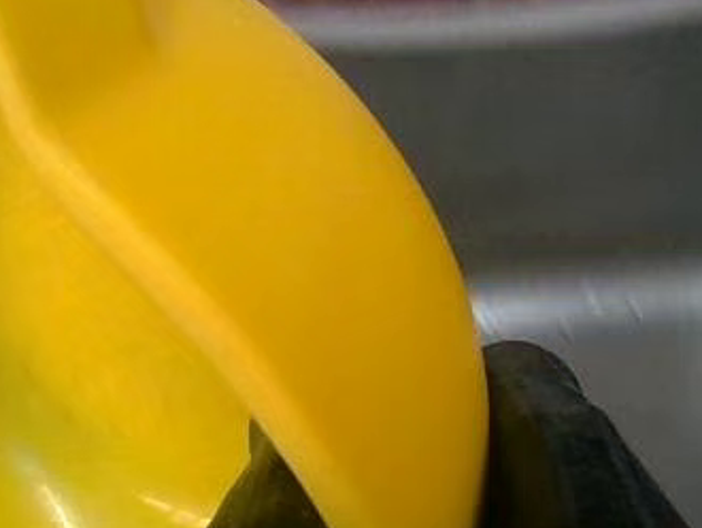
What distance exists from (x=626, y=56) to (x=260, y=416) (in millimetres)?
279

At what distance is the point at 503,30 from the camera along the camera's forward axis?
30.1 centimetres

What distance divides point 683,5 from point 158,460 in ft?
0.791

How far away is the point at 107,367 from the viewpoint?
0.134 metres

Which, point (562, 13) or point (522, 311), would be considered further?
point (522, 311)

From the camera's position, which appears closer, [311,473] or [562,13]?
[311,473]

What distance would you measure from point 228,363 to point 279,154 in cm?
1.6

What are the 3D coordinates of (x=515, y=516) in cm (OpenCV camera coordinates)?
(1.3, 2.0, 6.5)

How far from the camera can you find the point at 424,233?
0.070 meters

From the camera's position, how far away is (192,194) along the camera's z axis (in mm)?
56

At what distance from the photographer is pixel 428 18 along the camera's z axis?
30.7 centimetres

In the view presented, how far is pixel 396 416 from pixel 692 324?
1.081ft

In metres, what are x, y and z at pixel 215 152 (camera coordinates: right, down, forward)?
(-0.009, -0.008, 0.058)

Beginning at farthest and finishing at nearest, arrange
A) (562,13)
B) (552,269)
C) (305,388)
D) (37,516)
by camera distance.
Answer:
(552,269) > (562,13) > (37,516) > (305,388)

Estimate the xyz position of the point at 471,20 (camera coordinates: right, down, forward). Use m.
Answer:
(0.041, -0.084, 0.304)

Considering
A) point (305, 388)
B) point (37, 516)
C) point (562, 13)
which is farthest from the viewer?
point (562, 13)

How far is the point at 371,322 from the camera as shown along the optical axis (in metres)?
0.061

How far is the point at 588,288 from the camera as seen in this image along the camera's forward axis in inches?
14.35

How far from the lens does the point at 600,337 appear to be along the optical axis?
0.364m

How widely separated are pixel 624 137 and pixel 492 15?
67 mm

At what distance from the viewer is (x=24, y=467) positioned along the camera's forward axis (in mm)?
140

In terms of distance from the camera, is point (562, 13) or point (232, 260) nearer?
point (232, 260)
